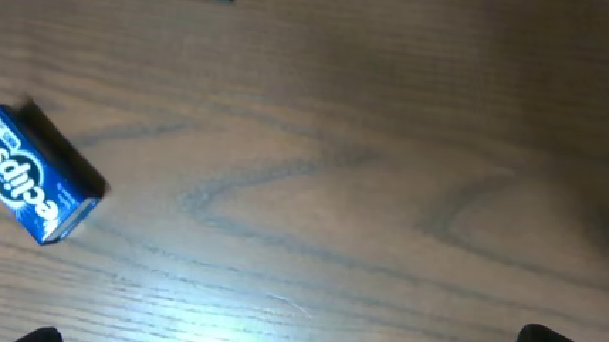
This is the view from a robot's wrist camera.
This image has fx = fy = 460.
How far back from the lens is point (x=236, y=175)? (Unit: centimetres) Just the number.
26.7
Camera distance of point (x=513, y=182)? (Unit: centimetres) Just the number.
26.3
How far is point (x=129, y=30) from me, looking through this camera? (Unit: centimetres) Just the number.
27.6
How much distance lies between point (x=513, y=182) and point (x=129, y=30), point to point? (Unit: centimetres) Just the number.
24.1
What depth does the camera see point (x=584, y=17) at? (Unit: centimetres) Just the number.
27.1
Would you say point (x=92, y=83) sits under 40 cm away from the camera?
Yes.
